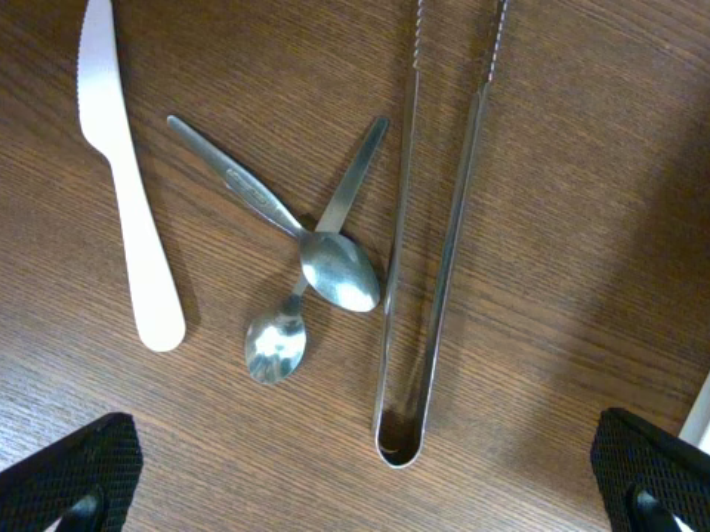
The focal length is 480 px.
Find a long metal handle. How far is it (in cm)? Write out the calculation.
Position in the image: (241, 182)
Opposite edges: (169, 115), (300, 235)
Span in the image = √((300 − 169)² + (235 − 115)²) = 178 px
Actual span ≈ 8.5 cm
Distance = focal length × actual span / span in the image = 480 × 8.5 / 178 = 22.9 cm
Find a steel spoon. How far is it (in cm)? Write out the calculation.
Position in the image: (336, 265)
Opposite edges: (213, 144), (375, 306)
Span in the image = √((375 − 213)² + (306 − 144)²) = 229 px
Actual span ≈ 11.0 cm
Distance = focal length × actual span / span in the image = 480 × 11.0 / 229 = 23.1 cm
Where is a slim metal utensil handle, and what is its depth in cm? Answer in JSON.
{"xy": [400, 457], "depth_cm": 23.0}
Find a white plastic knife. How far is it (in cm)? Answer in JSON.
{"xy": [104, 120], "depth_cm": 22.6}
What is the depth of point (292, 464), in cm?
22.8
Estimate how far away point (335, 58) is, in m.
0.234
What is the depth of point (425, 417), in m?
0.228
